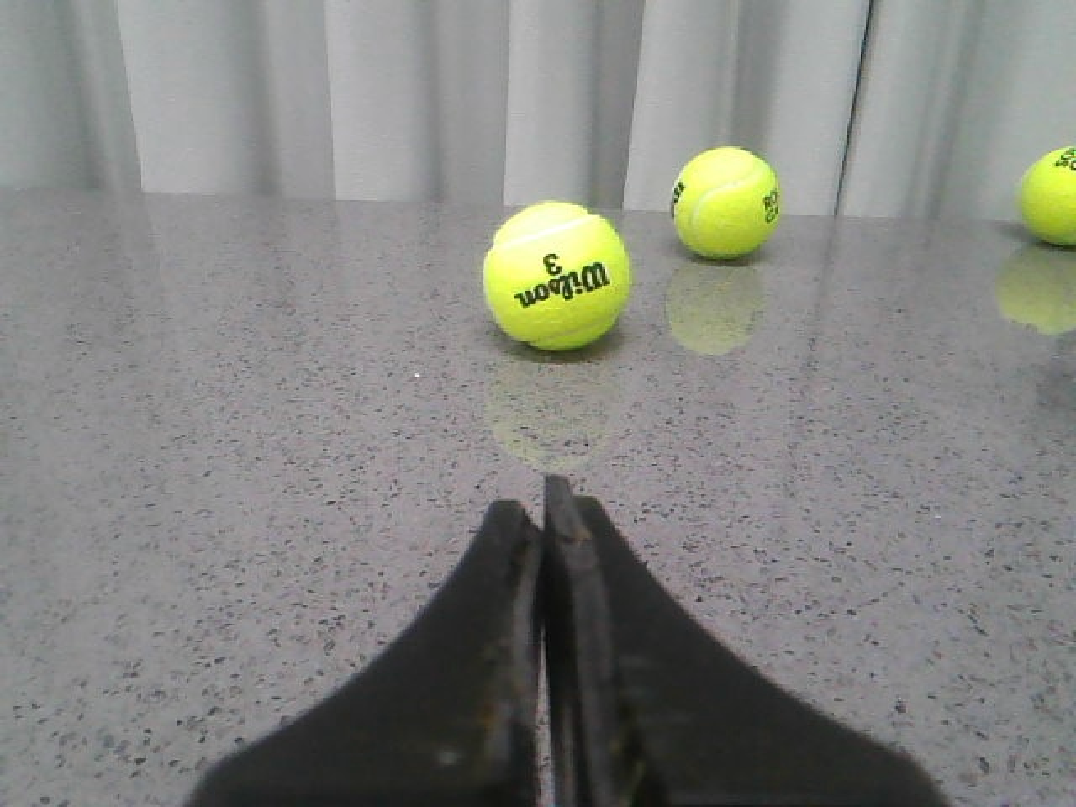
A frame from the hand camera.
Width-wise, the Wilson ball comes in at 70 mm.
